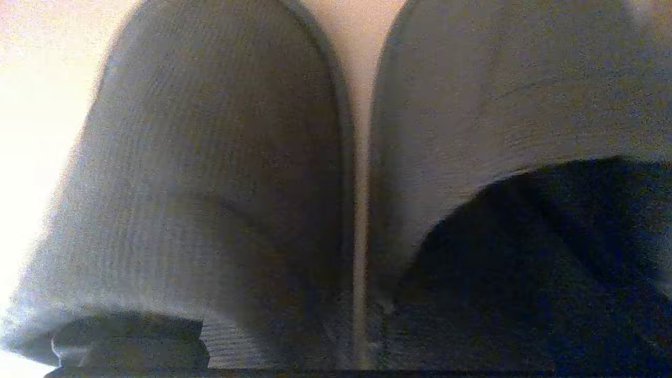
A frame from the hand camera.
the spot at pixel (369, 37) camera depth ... 5.4in
